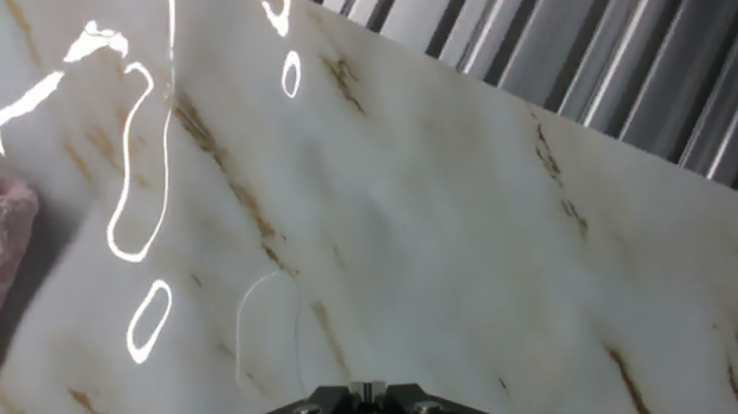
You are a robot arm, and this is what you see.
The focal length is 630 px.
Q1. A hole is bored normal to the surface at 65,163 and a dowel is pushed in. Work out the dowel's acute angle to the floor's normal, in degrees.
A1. About 0°.

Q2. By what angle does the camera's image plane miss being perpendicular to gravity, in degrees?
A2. About 5°.

